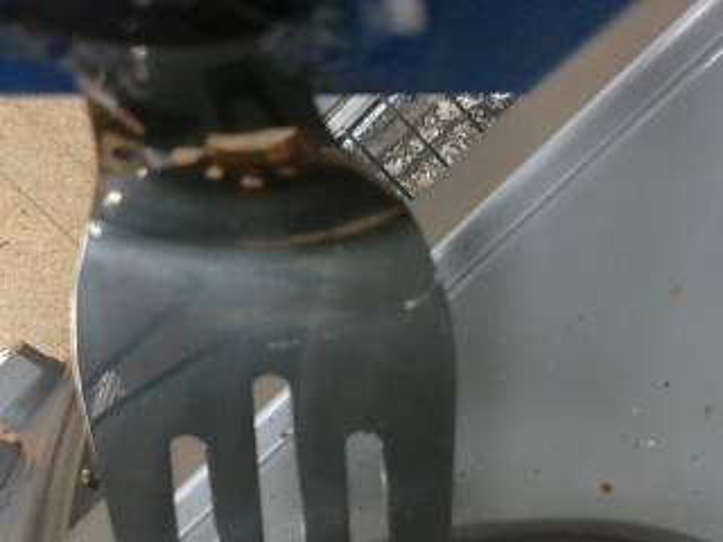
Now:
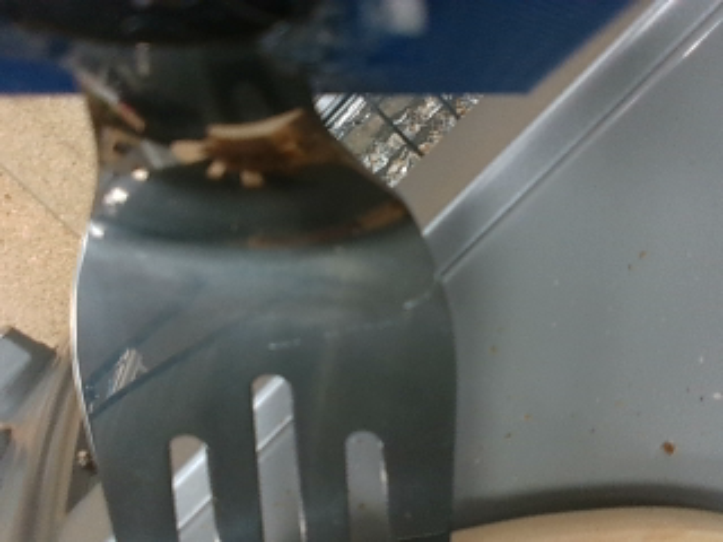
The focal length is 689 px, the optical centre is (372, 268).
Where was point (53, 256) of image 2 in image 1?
[65, 268]
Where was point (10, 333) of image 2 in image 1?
[23, 349]
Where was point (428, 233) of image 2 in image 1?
hidden
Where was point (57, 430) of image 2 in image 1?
[63, 447]
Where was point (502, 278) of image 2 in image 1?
[455, 336]
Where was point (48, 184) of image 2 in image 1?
[62, 200]
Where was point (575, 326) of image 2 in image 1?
[520, 379]
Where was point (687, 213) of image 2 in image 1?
[622, 281]
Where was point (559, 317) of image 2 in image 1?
[506, 370]
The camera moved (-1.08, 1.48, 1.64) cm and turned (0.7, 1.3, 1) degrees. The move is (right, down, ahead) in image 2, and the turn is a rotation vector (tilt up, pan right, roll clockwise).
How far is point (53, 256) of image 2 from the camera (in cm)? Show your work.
Match in image 1: (65, 268)
Lens distortion: small
With the camera's turn undone = (65, 268) rotated by (-0.7, -1.3, -1) degrees = (46, 282)
Disparity in y = 282 - 256 = 26 px
Pixels from centre = 282 - 268 = 14 px
Depth = (focal length * move down - pixels from centre * move ahead) / disparity = (689 * 1.48 - 14 * 1.64) / 26 = (1019.72 - 22.96) / 26 = 996.76 / 26 = 38.3 cm
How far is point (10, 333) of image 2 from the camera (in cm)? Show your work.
Match in image 1: (23, 349)
Lens distortion: small
With the camera's turn undone = (23, 349) rotated by (-0.7, -1.3, -1) degrees = (4, 365)
Disparity in y = 365 - 333 = 32 px
Pixels from centre = 365 - 268 = 97 px
Depth = (focal length * move down - pixels from centre * move ahead) / disparity = (689 * 1.48 - 97 * 1.64) / 32 = (1019.72 - 159.08) / 32 = 860.64 / 32 = 26.9 cm
